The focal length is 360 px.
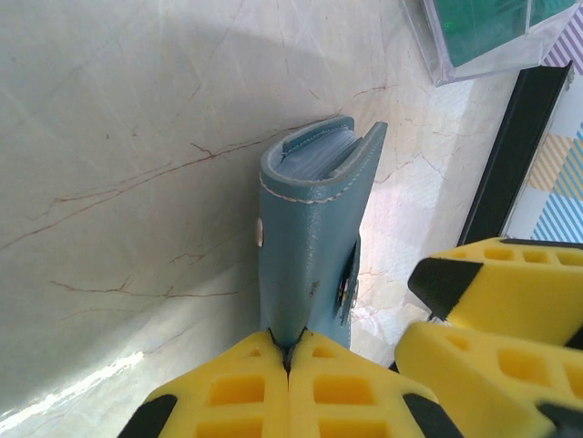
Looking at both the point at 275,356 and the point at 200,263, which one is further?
the point at 200,263

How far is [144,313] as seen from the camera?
0.304 ft

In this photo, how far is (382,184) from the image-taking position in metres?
0.191

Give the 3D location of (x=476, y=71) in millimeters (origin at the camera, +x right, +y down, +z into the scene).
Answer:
(101, -79, 188)

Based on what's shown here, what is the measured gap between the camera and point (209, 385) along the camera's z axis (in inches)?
2.61

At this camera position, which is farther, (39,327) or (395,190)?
(395,190)

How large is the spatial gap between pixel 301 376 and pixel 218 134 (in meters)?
0.060

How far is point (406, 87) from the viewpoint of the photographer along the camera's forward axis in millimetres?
173

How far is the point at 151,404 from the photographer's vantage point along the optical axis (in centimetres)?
5.9

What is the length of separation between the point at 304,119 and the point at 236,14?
4.2 centimetres

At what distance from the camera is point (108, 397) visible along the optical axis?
93 mm

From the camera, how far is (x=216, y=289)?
11.2 centimetres

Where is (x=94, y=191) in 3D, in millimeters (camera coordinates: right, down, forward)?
(-38, -6, 71)

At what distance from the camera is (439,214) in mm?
329

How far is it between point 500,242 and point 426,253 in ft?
0.678

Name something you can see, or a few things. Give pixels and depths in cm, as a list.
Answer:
- card holder (310, 237): 7.5 cm

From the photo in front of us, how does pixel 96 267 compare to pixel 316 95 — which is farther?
pixel 316 95

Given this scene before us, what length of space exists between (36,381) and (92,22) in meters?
0.073
